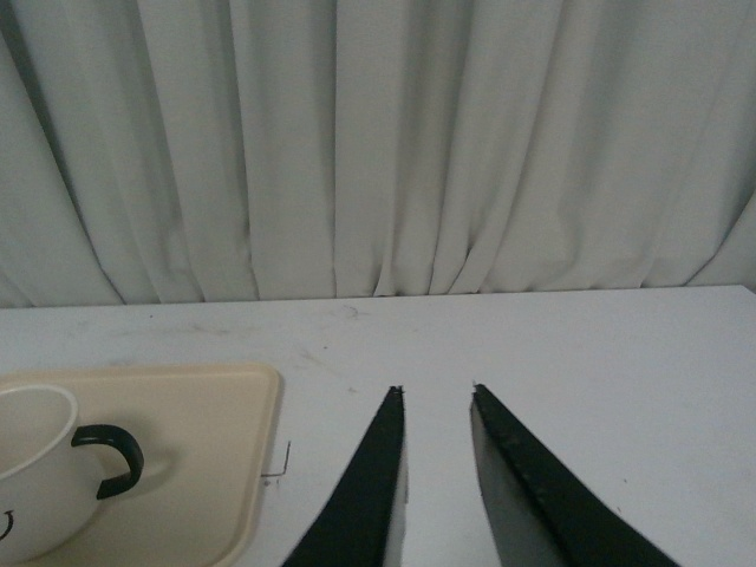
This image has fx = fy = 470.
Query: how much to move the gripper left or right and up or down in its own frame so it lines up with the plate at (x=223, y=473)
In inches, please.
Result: In gripper coordinates, pointing the fingers straight at the plate at (x=223, y=473) calls for a shift of 5 inches to the left and 10 inches down.
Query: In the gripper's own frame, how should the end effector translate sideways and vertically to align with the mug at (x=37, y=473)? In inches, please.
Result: The alignment correction needed for the mug at (x=37, y=473) in the gripper's frame is 9 inches to the left and 7 inches down.
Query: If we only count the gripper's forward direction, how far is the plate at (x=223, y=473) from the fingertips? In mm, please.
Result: 185 millimetres along the approach axis.
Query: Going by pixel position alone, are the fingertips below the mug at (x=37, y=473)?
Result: No.
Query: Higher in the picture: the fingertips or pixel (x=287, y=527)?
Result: In the picture, the fingertips appear higher than pixel (x=287, y=527).
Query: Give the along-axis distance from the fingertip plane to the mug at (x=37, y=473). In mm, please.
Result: Approximately 115 millimetres.
